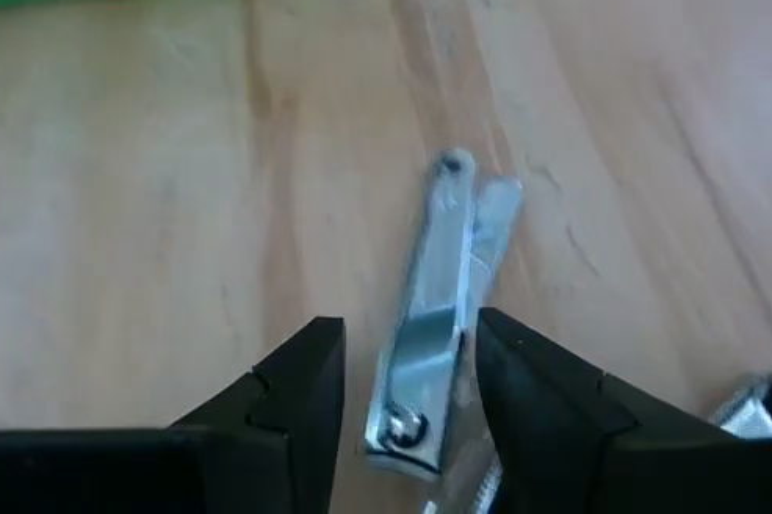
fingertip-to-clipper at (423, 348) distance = 0.8 cm
